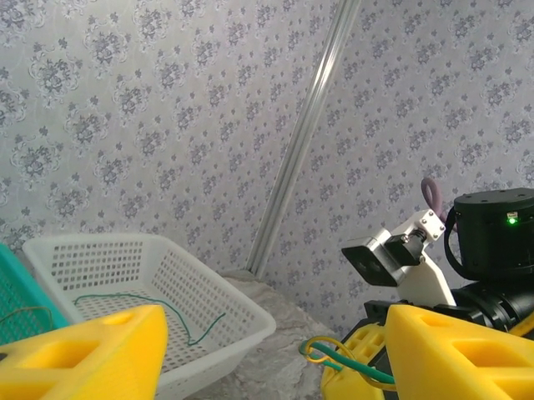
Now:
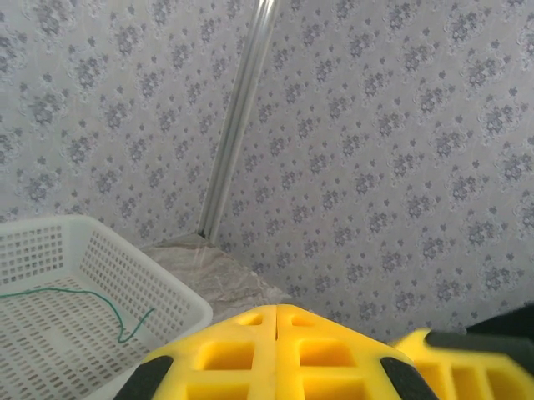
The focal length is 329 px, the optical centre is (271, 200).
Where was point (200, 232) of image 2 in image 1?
[248, 269]
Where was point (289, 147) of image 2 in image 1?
[338, 193]
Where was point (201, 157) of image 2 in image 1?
[257, 198]
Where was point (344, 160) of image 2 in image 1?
[389, 205]
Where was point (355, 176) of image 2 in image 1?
[401, 220]
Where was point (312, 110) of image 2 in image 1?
[361, 161]
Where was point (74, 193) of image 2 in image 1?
[156, 216]
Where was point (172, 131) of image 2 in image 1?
[238, 172]
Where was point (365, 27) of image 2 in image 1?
[410, 94]
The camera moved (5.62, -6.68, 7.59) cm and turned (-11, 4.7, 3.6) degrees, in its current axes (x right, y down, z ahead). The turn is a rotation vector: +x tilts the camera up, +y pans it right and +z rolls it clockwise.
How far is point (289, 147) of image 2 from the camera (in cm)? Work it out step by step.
Match in image 1: (338, 193)
Lens distortion: small
Without the rotation = (338, 193) rotated by (11, -4.7, -3.6) degrees = (309, 126)
Shift in y = 126 - 147 = -21 px
Pixels from centre = 126 - 200 = -74 px
Depth = (focal length * move down - pixels from centre * move ahead) / shift = (329 * (-6.68) - (-74) * 7.59) / (-21) = (-2197.72 - (-561.66)) / (-21) = -1636.06 / (-21) = 77.9 cm
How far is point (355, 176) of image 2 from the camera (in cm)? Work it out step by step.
Match in image 1: (401, 220)
Lens distortion: small
Without the rotation = (401, 220) rotated by (11, -4.7, -3.6) degrees = (371, 150)
Shift in y = 150 - 176 = -26 px
Pixels from centre = 150 - 200 = -50 px
Depth = (focal length * move down - pixels from centre * move ahead) / shift = (329 * (-6.68) - (-50) * 7.59) / (-26) = (-2197.72 - (-379.5)) / (-26) = -1818.22 / (-26) = 69.9 cm
